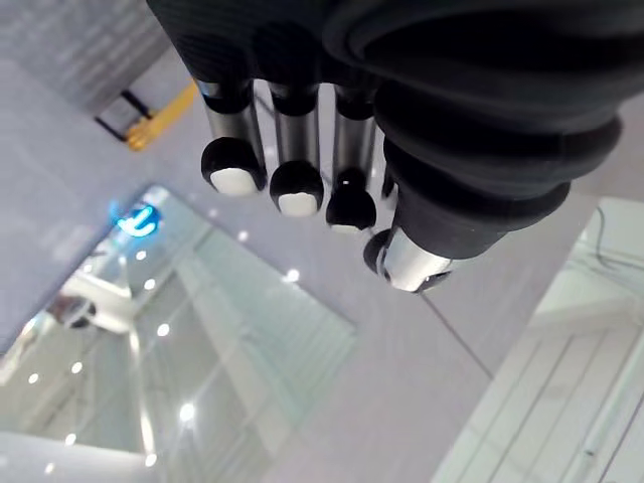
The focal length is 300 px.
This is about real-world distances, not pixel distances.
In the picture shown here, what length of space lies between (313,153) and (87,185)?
14.80 inches

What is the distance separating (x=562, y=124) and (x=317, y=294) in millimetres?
646

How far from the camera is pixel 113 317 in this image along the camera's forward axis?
431 millimetres

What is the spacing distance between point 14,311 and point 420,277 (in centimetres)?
49.1

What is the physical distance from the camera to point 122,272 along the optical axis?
1.376 ft

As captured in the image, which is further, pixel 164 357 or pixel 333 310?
pixel 333 310

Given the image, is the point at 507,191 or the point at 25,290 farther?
the point at 25,290

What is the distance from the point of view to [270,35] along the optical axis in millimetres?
80

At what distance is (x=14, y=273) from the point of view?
35.2 centimetres

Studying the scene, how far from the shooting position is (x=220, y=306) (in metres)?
0.556

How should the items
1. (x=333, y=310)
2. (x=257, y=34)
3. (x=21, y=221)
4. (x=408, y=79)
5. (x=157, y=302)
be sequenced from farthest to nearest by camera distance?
1. (x=333, y=310)
2. (x=157, y=302)
3. (x=21, y=221)
4. (x=257, y=34)
5. (x=408, y=79)

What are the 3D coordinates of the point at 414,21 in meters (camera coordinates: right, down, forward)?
(0.013, -0.037, 0.048)

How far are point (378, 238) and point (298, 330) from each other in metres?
0.585

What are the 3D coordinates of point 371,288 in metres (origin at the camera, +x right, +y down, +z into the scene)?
(0.104, 0.097, 0.773)

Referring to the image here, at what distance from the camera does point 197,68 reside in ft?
0.300

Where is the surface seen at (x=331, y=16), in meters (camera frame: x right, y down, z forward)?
(0.000, -0.050, 0.064)

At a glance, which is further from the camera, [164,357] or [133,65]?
[164,357]

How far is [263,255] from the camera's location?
57.6cm

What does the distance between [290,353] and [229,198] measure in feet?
1.231

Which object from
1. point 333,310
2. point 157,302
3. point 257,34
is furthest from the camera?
point 333,310

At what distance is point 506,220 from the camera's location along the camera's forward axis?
0.067 metres

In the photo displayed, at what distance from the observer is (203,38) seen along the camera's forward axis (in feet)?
0.262

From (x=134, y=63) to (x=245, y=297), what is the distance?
391 millimetres
